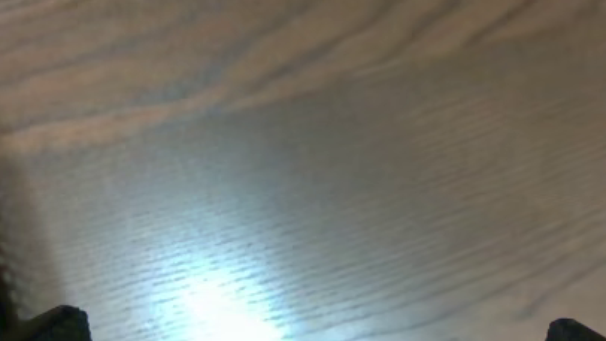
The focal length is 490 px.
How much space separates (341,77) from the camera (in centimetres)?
27.6

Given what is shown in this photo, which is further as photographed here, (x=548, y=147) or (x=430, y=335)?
(x=430, y=335)

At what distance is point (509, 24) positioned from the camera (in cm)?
27.1

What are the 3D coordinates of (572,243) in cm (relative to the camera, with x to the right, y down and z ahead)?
(17.0, 4.6, 30.1)

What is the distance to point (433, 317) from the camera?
0.312m

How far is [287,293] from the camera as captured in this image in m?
0.306

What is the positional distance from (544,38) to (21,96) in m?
0.298

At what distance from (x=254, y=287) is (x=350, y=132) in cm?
11.4

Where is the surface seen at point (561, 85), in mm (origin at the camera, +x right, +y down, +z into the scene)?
(151, -49, 279)

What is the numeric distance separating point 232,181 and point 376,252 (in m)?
0.099

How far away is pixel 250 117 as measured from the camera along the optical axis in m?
0.280

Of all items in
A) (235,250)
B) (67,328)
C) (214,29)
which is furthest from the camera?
(235,250)

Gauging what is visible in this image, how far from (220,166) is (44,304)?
0.144m

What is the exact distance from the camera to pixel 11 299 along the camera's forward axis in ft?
0.993

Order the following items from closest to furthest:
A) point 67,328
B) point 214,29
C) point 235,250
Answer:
point 67,328, point 214,29, point 235,250

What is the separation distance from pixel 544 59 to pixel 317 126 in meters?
0.136

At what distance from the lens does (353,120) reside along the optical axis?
0.282 meters

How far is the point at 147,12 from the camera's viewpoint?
26.6cm

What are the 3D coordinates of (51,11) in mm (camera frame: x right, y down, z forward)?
(-137, -86, 265)

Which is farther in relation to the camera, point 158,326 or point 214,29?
point 158,326

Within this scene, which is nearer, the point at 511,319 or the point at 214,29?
the point at 214,29

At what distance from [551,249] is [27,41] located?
0.334 metres

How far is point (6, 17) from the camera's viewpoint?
0.871ft
